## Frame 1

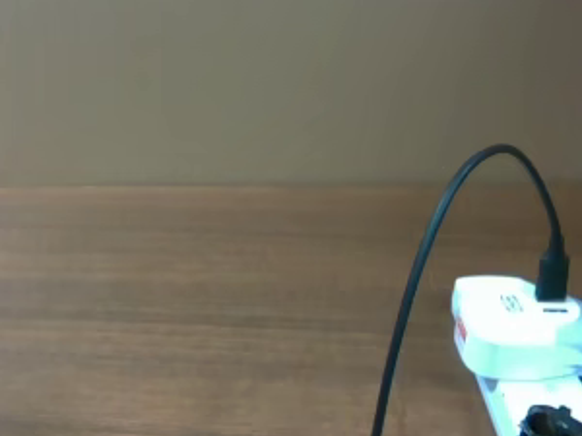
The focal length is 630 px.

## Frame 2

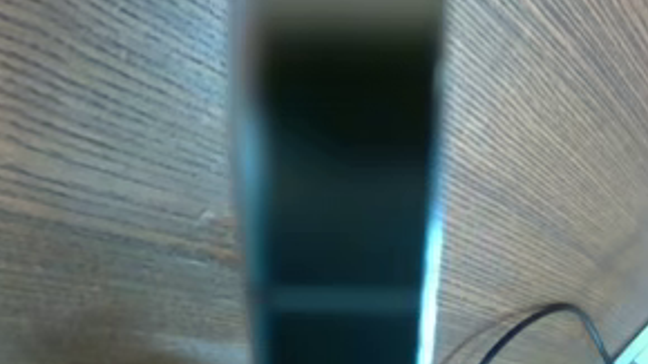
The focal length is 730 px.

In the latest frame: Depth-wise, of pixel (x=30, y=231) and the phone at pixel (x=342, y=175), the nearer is the phone at pixel (x=342, y=175).
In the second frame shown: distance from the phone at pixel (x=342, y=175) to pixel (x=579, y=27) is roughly 22.5cm
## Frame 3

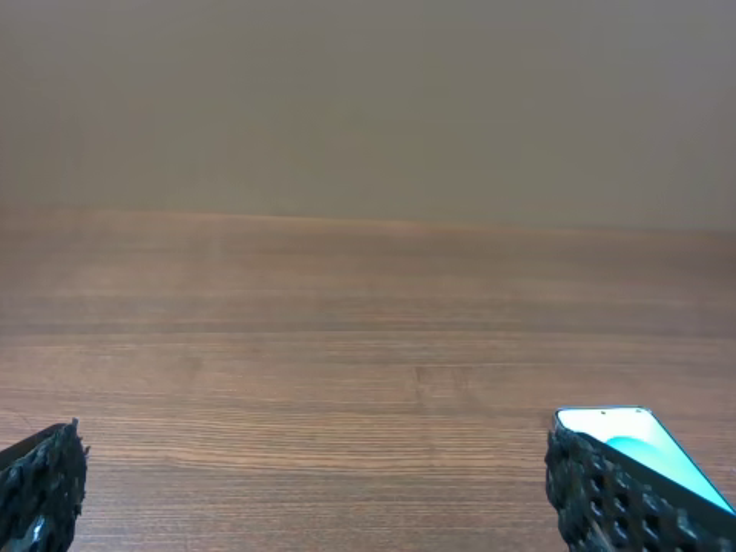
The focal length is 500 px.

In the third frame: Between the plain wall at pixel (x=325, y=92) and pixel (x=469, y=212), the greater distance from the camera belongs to pixel (x=469, y=212).
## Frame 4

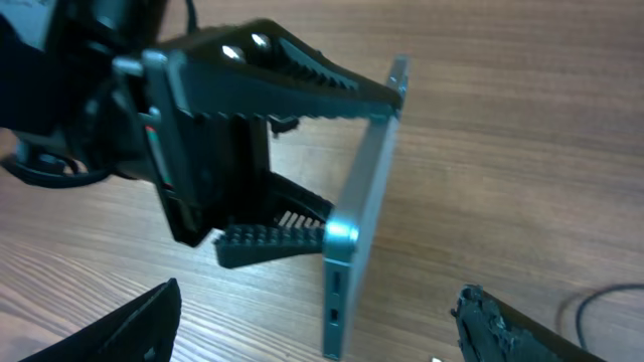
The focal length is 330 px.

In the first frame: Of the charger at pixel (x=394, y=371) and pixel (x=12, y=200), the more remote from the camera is pixel (x=12, y=200).
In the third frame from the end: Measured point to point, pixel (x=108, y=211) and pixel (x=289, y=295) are 14.1cm apart.
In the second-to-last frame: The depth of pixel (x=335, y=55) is 53.8cm.
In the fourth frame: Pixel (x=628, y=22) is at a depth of 38.7cm.
